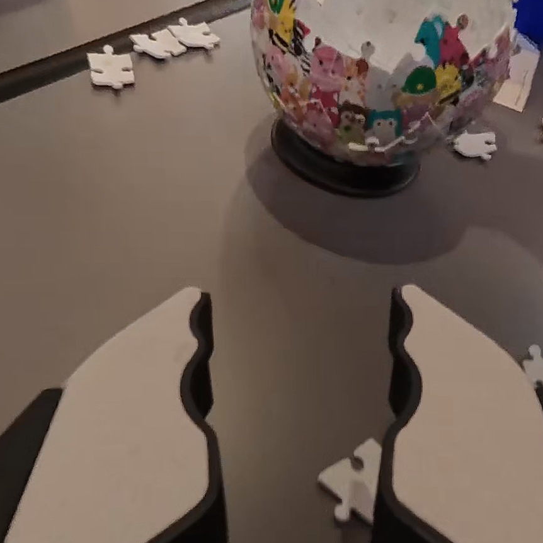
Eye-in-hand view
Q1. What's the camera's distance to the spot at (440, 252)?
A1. Around 26.6 cm.

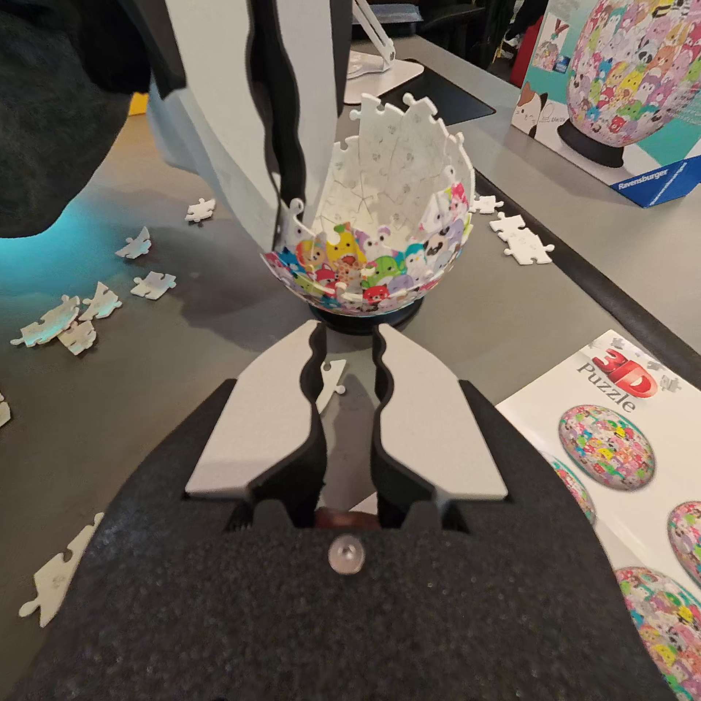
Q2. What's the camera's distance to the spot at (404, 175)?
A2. Around 20.7 cm.

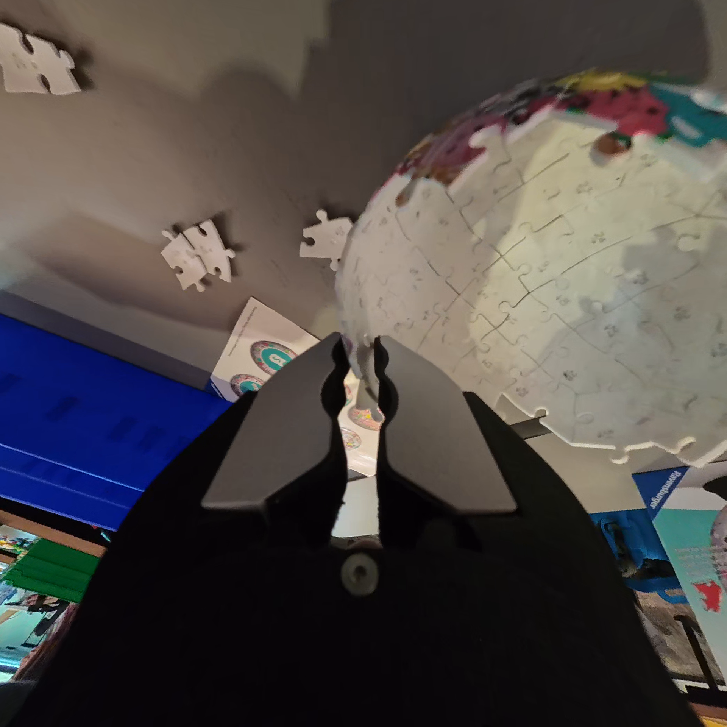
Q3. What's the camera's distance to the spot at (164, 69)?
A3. Around 13.5 cm.

